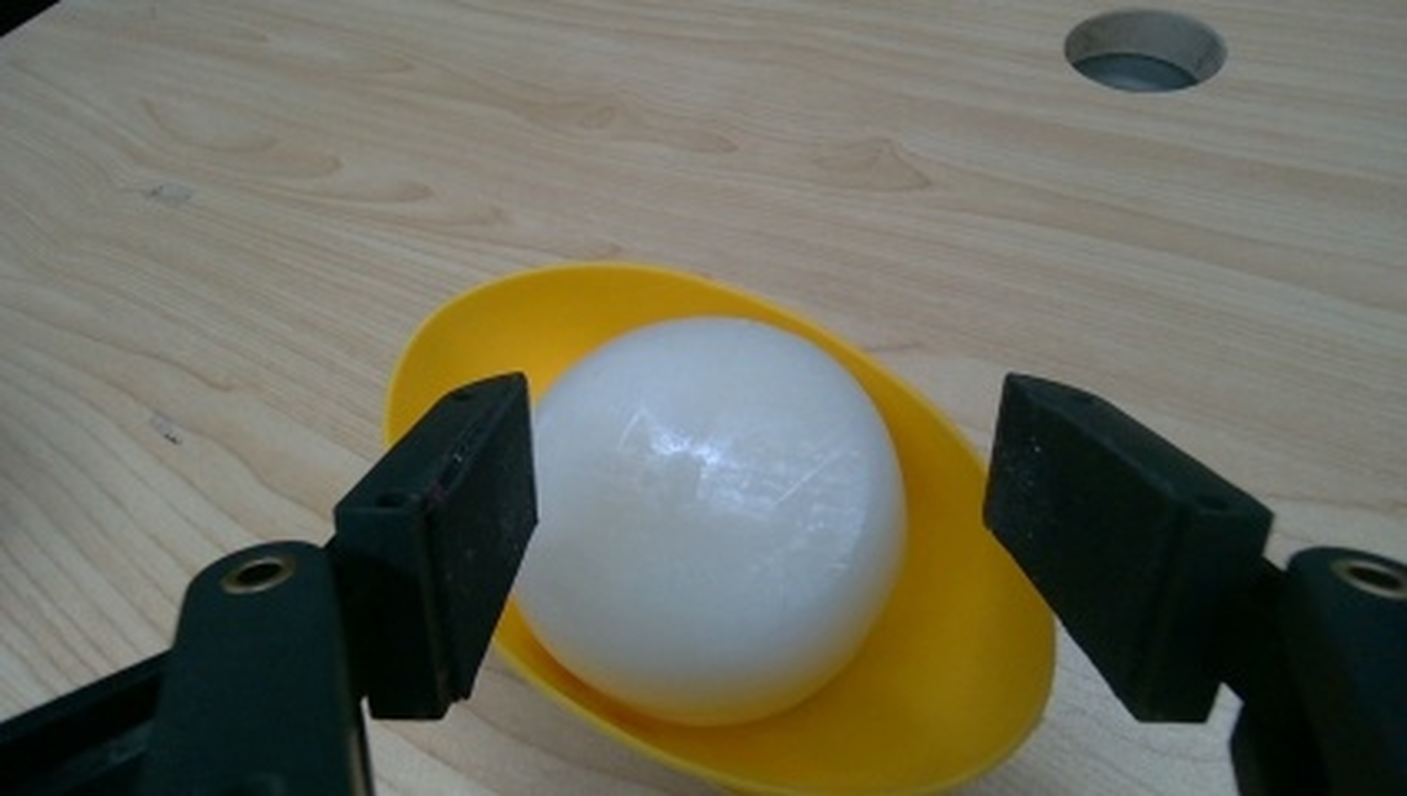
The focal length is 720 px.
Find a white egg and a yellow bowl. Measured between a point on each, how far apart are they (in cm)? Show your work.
White egg: at (711, 565), depth ≈ 10.4 cm
Yellow bowl: at (924, 711), depth ≈ 10.6 cm
Offset across the image ≈ 3.8 cm
Depth offset = 10.6 - 10.4 = 0.2 cm
Distance = √(offset across the image² + depth offset²) = √(3.8² + 0.2²) = 3.8 cm
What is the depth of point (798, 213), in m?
0.229
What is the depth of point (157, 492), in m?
0.205
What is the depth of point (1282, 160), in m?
0.213
